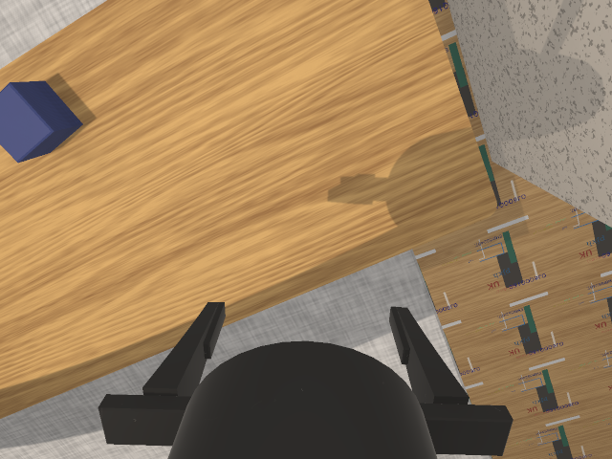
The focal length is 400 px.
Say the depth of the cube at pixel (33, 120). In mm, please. Maybe 238 millimetres.
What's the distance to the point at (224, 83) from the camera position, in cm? 25.8 centimetres or so.
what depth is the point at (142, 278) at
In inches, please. 12.4 inches from the camera.
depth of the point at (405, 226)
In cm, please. Looks like 29.0 centimetres.
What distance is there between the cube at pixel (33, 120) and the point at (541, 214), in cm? About 122.6 centimetres.
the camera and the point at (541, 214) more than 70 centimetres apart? yes
